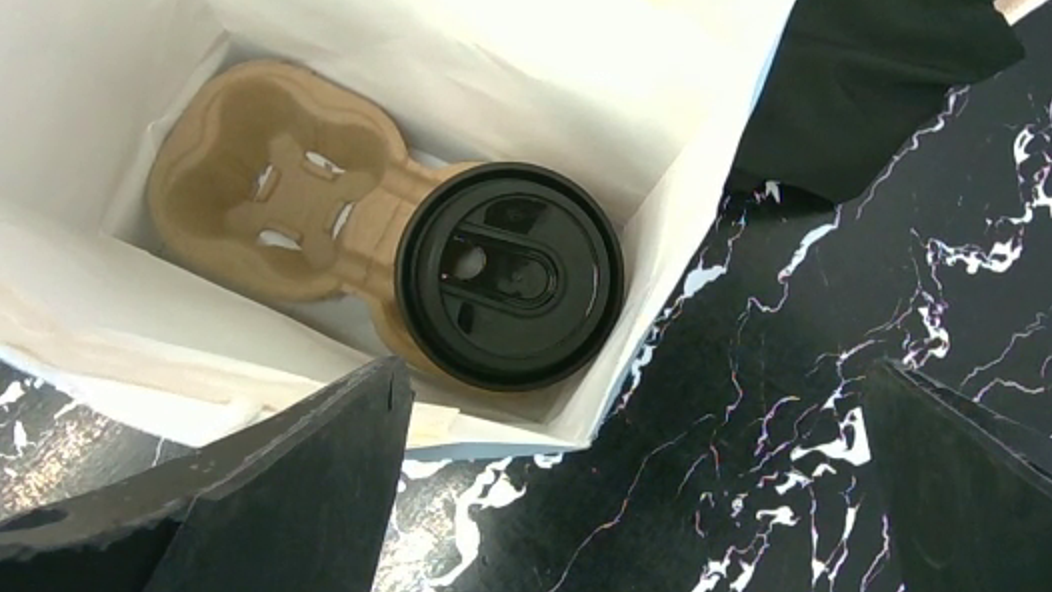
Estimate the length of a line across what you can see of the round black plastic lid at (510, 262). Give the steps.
True size ~ 8.6 cm
Opposite edges: (510, 165), (510, 389)
Apparent size = 389 - 165 = 224 px
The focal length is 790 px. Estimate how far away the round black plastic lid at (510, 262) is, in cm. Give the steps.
Depth = focal length * true size / apparent size = 790 * 8.6 / 224 = 30.3 cm
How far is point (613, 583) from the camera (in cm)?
40.5
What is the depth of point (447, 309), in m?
0.28
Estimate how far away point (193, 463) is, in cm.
9.5
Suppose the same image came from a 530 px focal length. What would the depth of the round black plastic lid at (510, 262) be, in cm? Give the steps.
Depth = focal length * true size / apparent size = 530 * 8.6 / 224 = 20.3 cm
